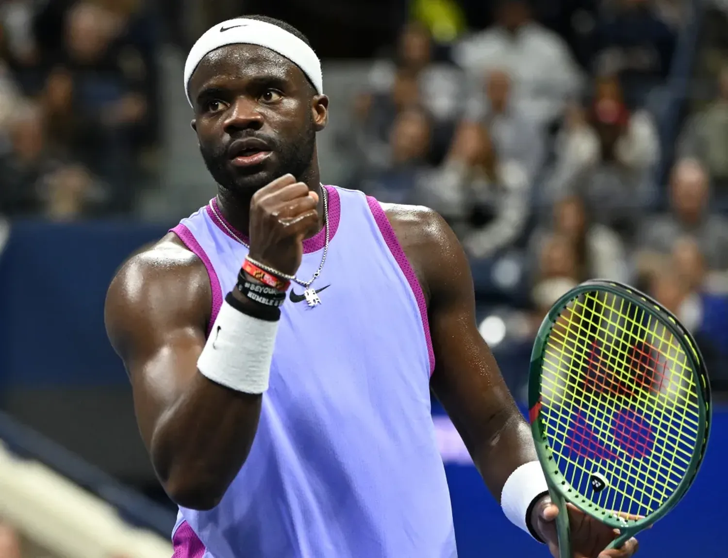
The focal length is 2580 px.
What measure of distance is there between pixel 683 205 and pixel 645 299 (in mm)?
9774

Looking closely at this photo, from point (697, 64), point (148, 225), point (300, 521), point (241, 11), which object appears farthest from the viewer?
point (241, 11)

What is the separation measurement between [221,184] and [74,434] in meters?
9.97

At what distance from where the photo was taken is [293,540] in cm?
538

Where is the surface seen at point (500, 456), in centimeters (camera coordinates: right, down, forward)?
(32, 42, 611)

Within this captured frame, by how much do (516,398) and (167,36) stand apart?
9.55 m

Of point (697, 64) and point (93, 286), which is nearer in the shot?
point (93, 286)

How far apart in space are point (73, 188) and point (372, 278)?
10513 mm

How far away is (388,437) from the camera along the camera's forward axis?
5551 mm

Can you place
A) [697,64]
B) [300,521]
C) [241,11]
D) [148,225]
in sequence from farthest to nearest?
[241,11], [697,64], [148,225], [300,521]

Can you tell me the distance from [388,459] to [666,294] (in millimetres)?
7928

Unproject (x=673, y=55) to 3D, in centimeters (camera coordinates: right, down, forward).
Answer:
(234, -169, 1952)

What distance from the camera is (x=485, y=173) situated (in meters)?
16.4

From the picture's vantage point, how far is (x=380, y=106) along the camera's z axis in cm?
1816

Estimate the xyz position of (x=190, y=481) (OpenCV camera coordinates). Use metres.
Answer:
(-0.32, 0.38, 4.78)

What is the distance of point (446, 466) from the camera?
41.5 feet

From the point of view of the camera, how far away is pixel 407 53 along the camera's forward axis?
1883cm

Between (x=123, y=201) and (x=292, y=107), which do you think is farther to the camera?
(x=123, y=201)

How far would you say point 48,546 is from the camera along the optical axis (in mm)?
13359

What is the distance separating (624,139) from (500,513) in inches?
195

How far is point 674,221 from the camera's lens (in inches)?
595

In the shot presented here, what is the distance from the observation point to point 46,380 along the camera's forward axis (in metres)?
15.2
